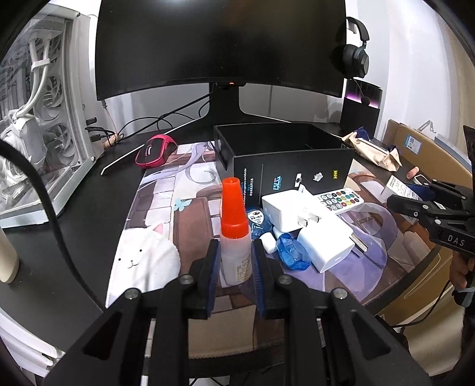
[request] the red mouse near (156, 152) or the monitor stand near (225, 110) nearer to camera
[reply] Pretty sure it's the red mouse.
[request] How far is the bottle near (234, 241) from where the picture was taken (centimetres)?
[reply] Looks like 11 cm.
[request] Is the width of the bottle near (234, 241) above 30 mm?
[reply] nope
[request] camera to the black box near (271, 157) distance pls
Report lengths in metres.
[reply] 0.18 m or so.
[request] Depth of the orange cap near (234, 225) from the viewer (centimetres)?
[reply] It's roughly 11 cm from the lens.
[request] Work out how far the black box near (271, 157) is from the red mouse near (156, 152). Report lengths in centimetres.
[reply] Approximately 22 cm.
